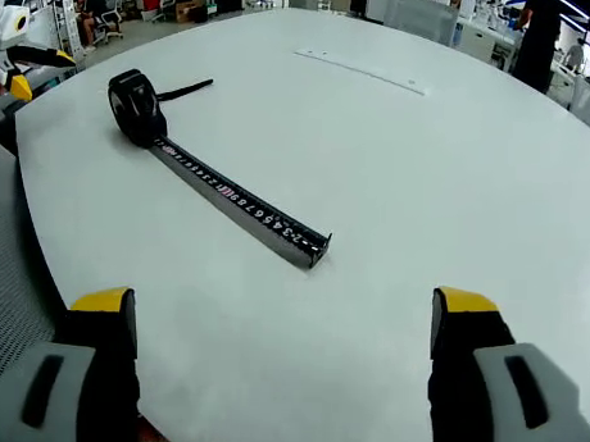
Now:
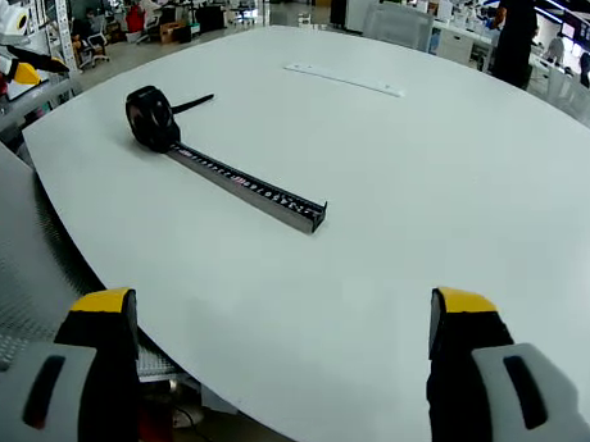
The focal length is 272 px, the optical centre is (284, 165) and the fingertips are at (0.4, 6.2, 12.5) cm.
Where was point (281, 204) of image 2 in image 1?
[272, 229]
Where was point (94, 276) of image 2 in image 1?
[54, 287]
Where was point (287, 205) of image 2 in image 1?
[279, 231]
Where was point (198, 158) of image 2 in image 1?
[182, 158]
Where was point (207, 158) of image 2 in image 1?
[192, 158]
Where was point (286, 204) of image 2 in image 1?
[279, 229]
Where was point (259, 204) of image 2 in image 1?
[246, 224]
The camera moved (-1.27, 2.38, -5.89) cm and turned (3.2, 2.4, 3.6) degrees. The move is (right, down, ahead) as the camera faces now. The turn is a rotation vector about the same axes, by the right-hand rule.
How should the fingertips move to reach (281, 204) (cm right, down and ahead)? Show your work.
Same point in image 1: (272, 229)
Lens distortion: small
With the camera's turn undone = (272, 229) rotated by (-3.2, -2.4, -3.6) degrees = (265, 246)
Parallax in y = 246 - 204 = 42 px
Pixels from centre = 246 - 165 = 81 px
Depth = (focal length * move down - pixels from centre * move ahead) / parallax = (272 * 2.38 - 81 * (-5.89)) / 42 = (647.36 - (-477.09)) / 42 = 1124.45 / 42 = 26.8 cm
Right of the camera = (x - centre x) * depth / focal length = (281 - 284) * 26.8 / 272 = -0.3 cm
Down from the camera = (y - centre y) * depth / focal length = (204 - 165) * 26.8 / 272 = 3.8 cm
From the fingertips = (right, down, depth) - fingertips = (-0.3, 3.8, 26.8) - (0.4, 6.2, 12.5) = (-0.7, -2.4, 14.3) cm
Between the fingers? no
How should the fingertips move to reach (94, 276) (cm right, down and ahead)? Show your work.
Same point in image 1: (54, 287)
Lens distortion: too large to triangulate
Depth ~ 20.1 cm
Right of the camera ~ -18.6 cm
Down from the camera ~ 10.8 cm
From the fingertips = (right, down, depth) - fingertips = (-18.6, 10.8, 20.1) - (0.4, 6.2, 12.5) = (-19.0, 4.6, 7.6) cm
Between the fingers? no
